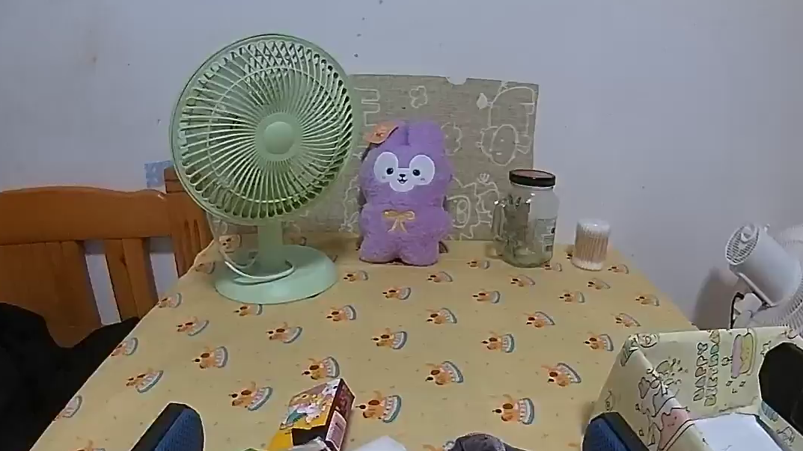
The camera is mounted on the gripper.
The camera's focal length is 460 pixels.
- If a visual-servo error is the purple toy's pixel position minus the green plastic fan's, does the x part of that error point right or left?
- right
- If the arm was aimed at the jar but stopped at the green plastic fan, on which side of its target did it miss, left or right?
- left
- Which side of the jar do I nudge, left or right, so it ends up closer to the middle of the image?
- right
- If pixels are streamed from the bottom row upward, does the jar arrive before the green plastic fan?
- yes
